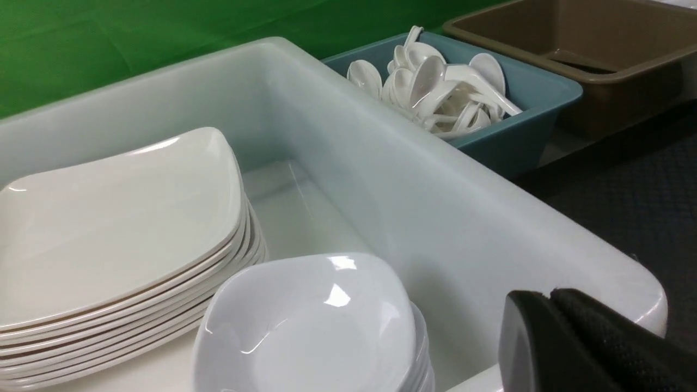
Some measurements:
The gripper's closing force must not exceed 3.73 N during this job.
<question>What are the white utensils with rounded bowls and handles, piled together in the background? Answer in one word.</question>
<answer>Spoons</answer>
<question>Give me the depth of the dish at [310, 321]. Give it in cm. Just the number.</question>
<answer>30.7</answer>
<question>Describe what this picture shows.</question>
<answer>A white bin holds stacks of white plates and dishes, with a blue bin of white spoons and a brown bin behind it and part of a black gripper at the lower right.</answer>
<question>I wonder if pixel [164, 194] is further away from the camera than pixel [466, 171]. Yes or no?</question>
<answer>Yes</answer>
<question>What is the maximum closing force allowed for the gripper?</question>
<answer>The maximum closing force allowed is 3.73 N.</answer>
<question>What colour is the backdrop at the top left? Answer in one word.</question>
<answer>Green</answer>
